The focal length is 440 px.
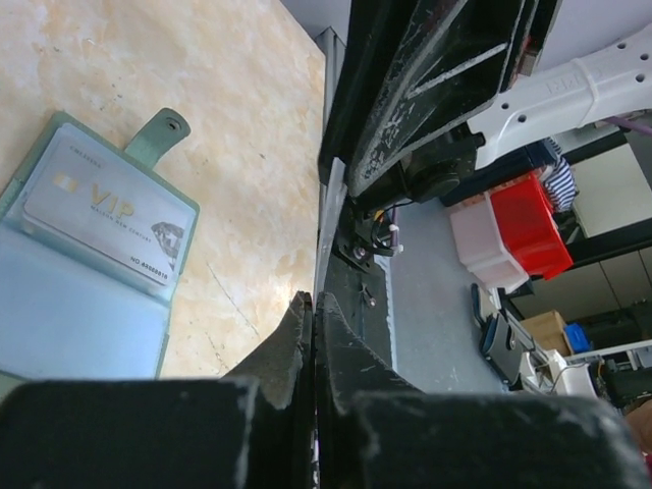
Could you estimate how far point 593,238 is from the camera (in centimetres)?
501.5

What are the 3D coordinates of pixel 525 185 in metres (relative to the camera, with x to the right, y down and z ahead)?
(0.345, -0.102, 0.770)

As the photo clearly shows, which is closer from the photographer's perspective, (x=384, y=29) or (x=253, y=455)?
(x=253, y=455)

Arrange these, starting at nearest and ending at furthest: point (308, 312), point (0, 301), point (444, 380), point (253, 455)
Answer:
point (253, 455)
point (308, 312)
point (0, 301)
point (444, 380)

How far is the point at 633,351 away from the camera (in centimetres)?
408.5

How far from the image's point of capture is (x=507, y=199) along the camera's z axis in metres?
0.78

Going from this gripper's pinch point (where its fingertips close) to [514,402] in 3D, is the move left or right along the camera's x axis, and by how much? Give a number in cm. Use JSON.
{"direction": "right", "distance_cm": 1.8}

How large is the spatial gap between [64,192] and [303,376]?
201 mm

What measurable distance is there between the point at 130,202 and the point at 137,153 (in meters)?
0.04

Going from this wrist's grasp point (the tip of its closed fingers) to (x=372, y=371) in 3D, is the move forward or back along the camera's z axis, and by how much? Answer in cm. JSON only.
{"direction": "back", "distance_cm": 6.8}

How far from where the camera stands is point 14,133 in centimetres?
22.4

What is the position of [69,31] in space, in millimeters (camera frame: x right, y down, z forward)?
(-165, -138, 276)

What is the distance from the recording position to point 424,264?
646 millimetres

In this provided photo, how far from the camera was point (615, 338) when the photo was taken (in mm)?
4477

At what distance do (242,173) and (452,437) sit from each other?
36.2 centimetres

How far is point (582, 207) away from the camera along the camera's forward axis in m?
5.22

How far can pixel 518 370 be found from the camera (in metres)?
0.78

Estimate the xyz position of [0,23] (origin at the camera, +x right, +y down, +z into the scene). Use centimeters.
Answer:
(-18.2, -12.4, 23.9)

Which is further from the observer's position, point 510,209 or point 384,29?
point 510,209

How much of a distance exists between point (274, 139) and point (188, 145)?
123 mm

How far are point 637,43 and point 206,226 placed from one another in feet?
1.36

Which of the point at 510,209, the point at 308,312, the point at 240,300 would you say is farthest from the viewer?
the point at 510,209

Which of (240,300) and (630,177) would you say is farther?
(630,177)

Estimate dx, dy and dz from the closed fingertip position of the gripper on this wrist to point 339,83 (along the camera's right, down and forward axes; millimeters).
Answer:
(9, -73, -4)

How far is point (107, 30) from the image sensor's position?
30.3 centimetres

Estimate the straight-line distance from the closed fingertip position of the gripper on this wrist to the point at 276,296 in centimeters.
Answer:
21.0

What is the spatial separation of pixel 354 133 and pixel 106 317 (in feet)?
0.53
